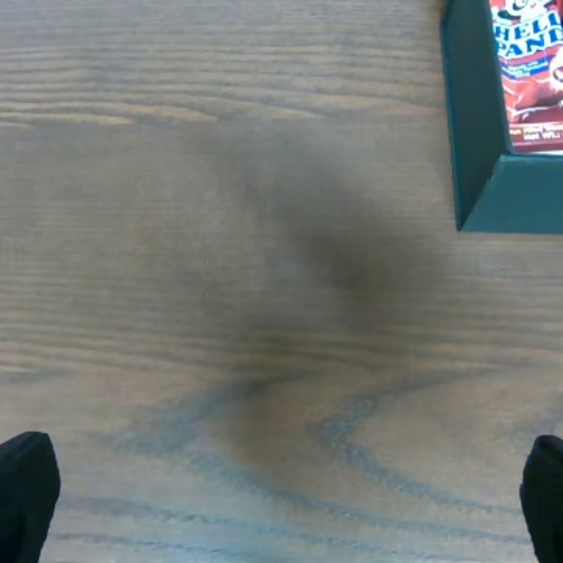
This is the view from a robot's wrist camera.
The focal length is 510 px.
how far left-right is the box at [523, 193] relative to the hand
(Unit: centimeters)
Right: 13.2 cm.
The box — how far ahead of the fingertips along the approach axis (centimeters)?
20.4 cm.
